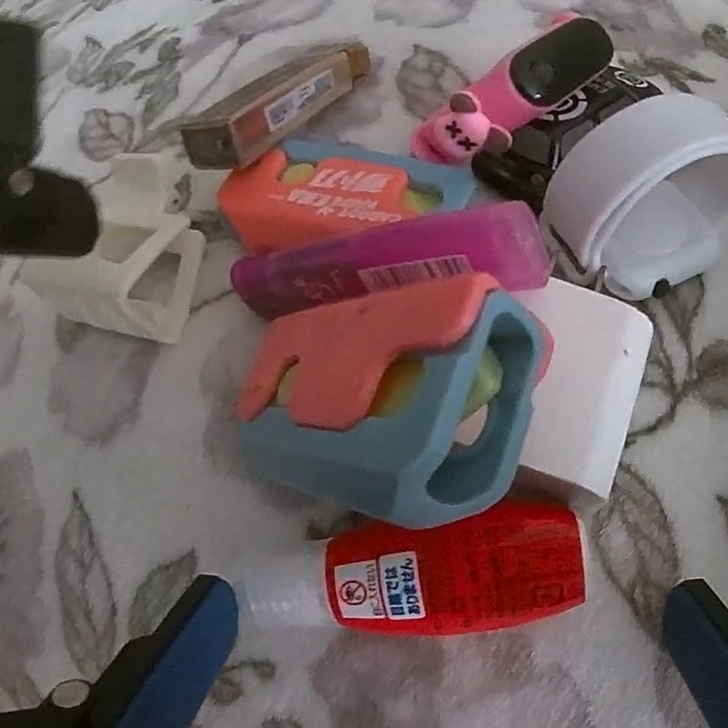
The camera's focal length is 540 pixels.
Query: Would you say the blue-and-orange utility knife holder located at (394, 470) is narrower than 0.02 m?
(1) Yes
(2) No
Result: (2)
Query: Which way does the red glue bottle need to move, left or right, to be horizontally centred in the photo?
(1) left
(2) right
Result: (1)
